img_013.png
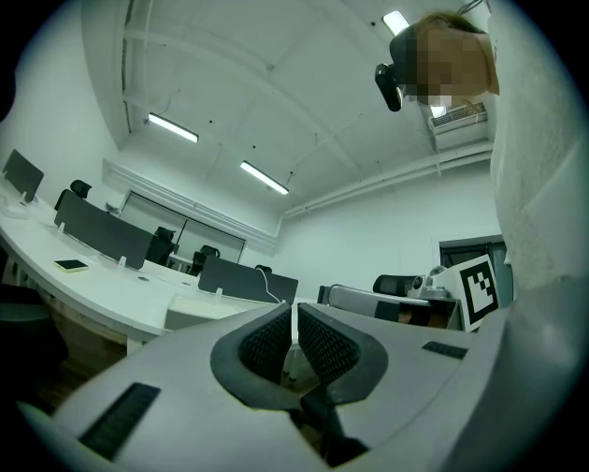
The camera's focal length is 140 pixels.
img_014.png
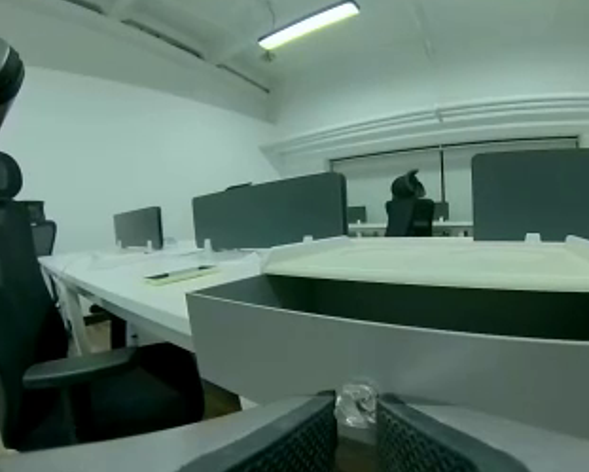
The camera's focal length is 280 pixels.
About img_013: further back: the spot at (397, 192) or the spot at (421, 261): The spot at (397, 192).
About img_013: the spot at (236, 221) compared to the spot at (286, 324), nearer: The spot at (286, 324).
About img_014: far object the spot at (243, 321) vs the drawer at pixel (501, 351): The spot at (243, 321).
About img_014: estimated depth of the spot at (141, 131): 3.16 metres.
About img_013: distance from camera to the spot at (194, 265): 2.58 metres.
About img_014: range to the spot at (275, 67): 4.28 metres.
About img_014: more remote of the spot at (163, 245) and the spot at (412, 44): The spot at (412, 44).
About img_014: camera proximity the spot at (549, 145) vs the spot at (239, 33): The spot at (549, 145).
